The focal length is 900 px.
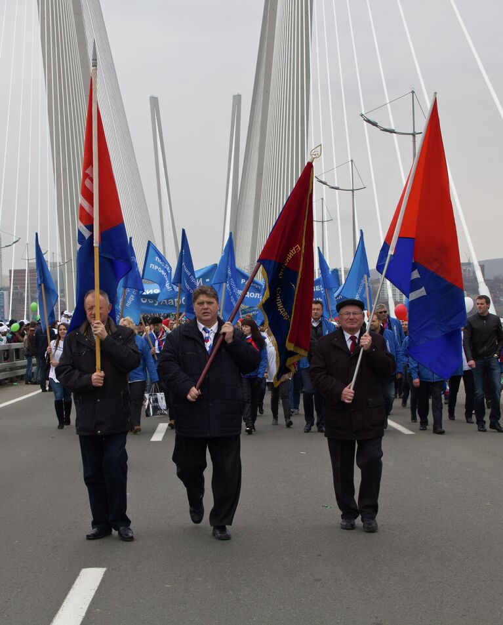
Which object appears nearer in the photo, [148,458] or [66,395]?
[148,458]

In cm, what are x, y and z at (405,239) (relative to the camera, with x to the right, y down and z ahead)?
(112, -54, 660)

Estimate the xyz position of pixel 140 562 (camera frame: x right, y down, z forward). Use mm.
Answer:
(-602, 1348, 4883)

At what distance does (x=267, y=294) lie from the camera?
246 inches

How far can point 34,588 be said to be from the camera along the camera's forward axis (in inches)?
174

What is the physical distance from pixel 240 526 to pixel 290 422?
6.32 m

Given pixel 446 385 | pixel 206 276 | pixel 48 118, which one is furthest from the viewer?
pixel 48 118

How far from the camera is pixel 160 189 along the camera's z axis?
7669 centimetres

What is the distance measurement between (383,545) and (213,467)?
3.73 feet

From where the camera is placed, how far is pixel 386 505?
6406 mm

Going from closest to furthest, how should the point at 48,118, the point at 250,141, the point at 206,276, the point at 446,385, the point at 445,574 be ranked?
1. the point at 445,574
2. the point at 446,385
3. the point at 206,276
4. the point at 48,118
5. the point at 250,141

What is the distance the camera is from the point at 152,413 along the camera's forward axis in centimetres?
1392

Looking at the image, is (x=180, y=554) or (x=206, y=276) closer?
(x=180, y=554)

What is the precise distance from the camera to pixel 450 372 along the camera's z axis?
6.38 m

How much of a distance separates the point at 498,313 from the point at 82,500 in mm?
14844

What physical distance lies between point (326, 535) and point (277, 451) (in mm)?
4006

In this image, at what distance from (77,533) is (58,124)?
31.9 meters

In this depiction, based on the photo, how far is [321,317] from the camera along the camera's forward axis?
12.2 metres

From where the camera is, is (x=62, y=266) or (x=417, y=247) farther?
(x=62, y=266)

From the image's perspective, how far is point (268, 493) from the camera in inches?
273

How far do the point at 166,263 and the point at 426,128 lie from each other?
15353 mm

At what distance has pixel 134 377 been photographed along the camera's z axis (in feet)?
36.8

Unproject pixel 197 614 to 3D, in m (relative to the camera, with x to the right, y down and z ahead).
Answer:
(-0.24, 1.32, 3.97)
